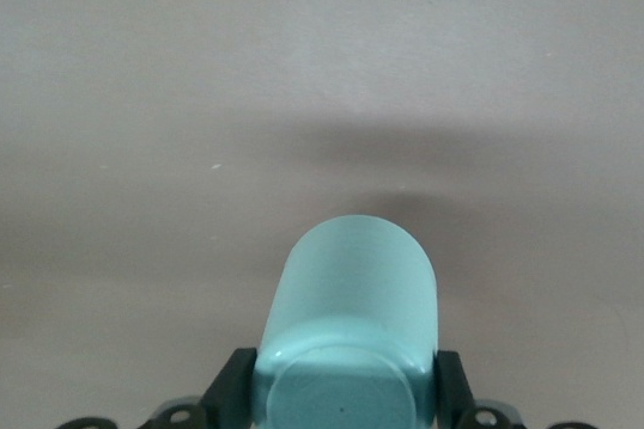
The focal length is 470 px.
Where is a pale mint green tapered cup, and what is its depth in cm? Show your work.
Location: (344, 393)
Endpoints: (262, 345), (434, 353)
Size in pixels = sqrt((434 - 262)^2 + (353 - 345)^2) = 172 px
Actual size: about 5.2 cm
Distance from the camera = focal length * actual size / size in pixels = 470 * 5.2 / 172 = 14.2 cm
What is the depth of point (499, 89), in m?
0.33
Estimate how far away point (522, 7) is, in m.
0.32
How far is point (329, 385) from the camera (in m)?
0.13
